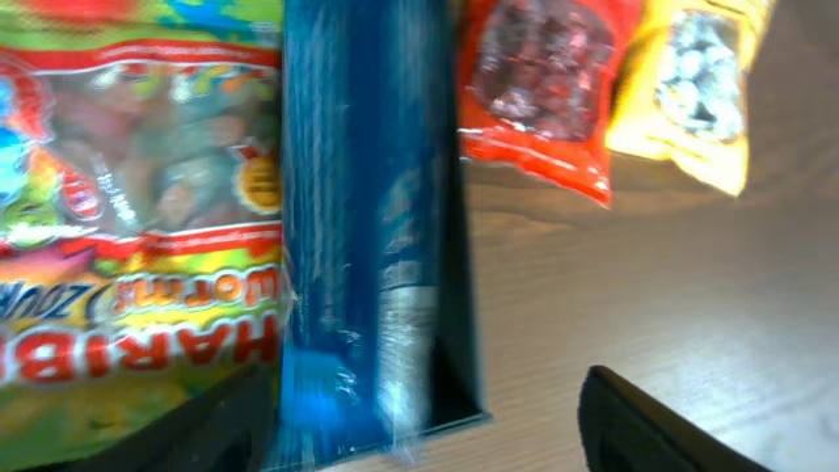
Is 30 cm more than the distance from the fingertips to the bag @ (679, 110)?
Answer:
Yes.
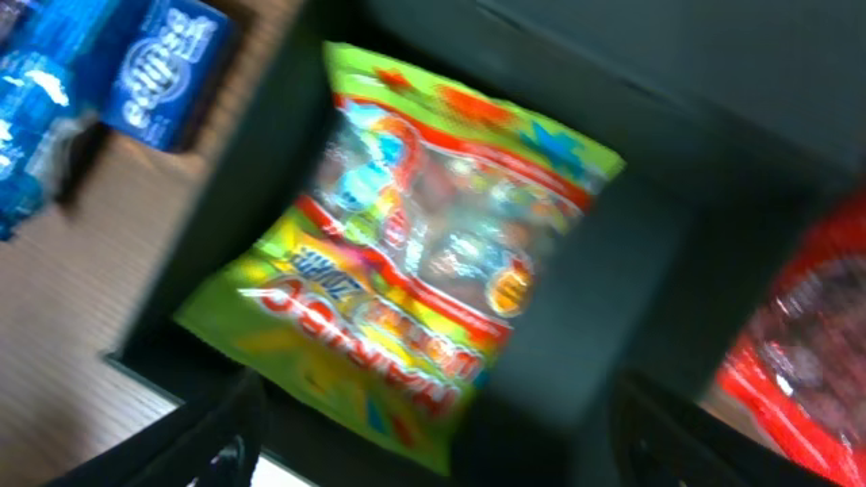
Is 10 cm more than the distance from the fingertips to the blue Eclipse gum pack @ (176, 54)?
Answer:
No.
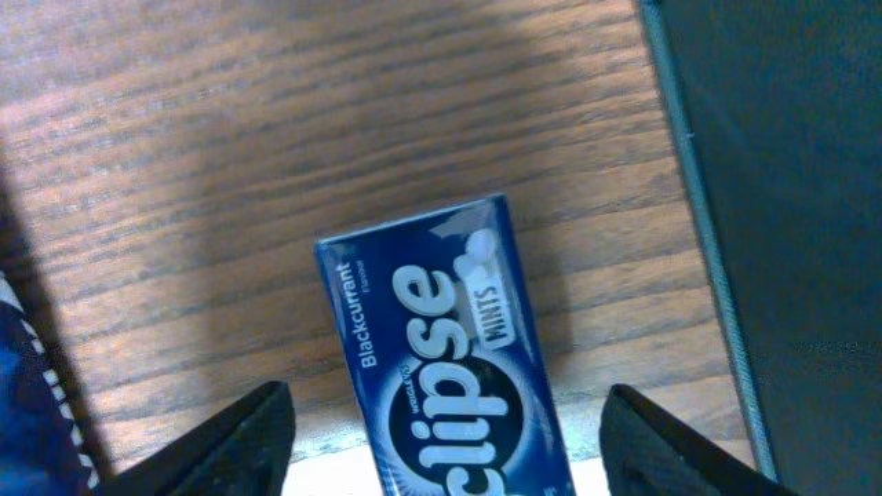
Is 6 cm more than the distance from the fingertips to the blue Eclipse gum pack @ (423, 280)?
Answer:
Yes.
